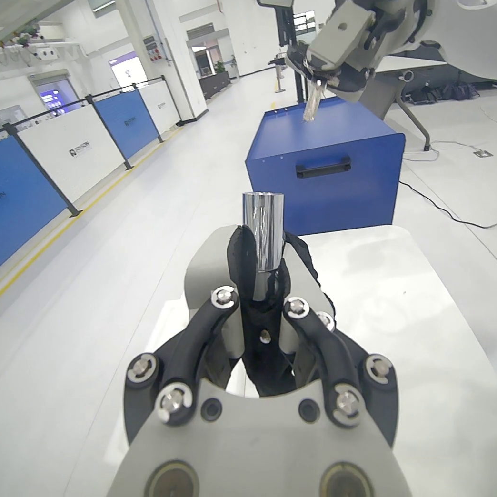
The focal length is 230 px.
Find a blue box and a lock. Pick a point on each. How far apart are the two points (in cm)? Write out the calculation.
Blue box: at (328, 156), depth ≈ 58.4 cm
Lock: at (262, 236), depth ≈ 11.3 cm
Gap in the image plane ≈ 28.8 cm
Depth gap = 58.4 - 11.3 = 47.1 cm
Total distance = sqrt(gap in the image plane^2 + depth gap^2) = sqrt(28.8^2 + 47.1^2) = 55.2 cm
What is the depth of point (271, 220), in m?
0.112
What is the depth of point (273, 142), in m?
0.697
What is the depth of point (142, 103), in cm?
433.9
